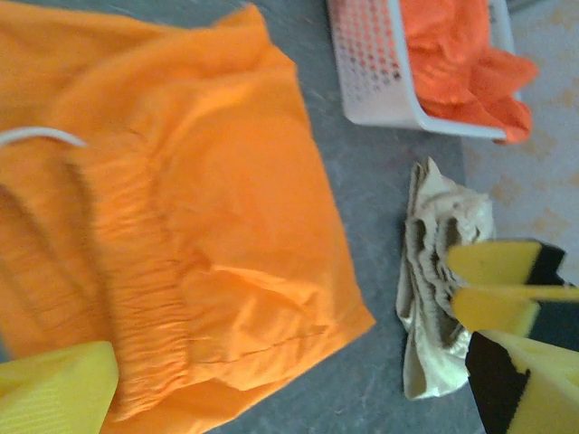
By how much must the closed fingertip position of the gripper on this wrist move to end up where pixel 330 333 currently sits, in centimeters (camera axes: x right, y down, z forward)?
(3.7, 6.2, 20.4)

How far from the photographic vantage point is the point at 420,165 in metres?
0.511

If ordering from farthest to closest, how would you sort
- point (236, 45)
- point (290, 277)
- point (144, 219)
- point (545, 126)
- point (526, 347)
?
point (545, 126)
point (236, 45)
point (290, 277)
point (144, 219)
point (526, 347)

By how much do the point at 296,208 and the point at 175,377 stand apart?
0.492ft

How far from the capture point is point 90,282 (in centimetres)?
20.3

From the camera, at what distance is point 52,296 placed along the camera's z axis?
0.661ft

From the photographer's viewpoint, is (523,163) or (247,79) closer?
(247,79)

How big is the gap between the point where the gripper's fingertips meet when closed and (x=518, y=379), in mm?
52

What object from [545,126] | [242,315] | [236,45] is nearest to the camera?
[242,315]

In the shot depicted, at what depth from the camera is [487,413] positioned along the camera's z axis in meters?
0.086

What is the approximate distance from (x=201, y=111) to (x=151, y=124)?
35mm

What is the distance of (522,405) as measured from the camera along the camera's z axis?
73 mm

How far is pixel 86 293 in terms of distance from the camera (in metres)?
0.205

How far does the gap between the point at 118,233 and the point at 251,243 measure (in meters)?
0.082

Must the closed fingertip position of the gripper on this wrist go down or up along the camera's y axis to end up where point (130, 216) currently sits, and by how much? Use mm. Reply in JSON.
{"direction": "up", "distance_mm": 35}

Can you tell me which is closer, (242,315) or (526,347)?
(526,347)

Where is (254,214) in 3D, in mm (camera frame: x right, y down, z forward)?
(-22, -2, 252)

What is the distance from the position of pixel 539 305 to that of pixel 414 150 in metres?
0.404

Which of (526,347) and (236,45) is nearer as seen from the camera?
(526,347)

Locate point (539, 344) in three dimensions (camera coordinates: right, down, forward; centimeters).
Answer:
(5.8, 2.9, 8.0)

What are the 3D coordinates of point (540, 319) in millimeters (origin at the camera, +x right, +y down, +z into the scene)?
(109, 44, 151)

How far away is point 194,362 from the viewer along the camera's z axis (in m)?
0.216

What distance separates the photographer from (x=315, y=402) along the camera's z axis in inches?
13.57

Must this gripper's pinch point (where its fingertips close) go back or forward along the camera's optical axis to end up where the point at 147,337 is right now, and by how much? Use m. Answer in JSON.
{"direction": "forward", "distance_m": 0.104}

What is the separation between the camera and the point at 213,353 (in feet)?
0.715

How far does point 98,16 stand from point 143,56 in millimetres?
33

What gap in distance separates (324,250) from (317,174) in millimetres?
76
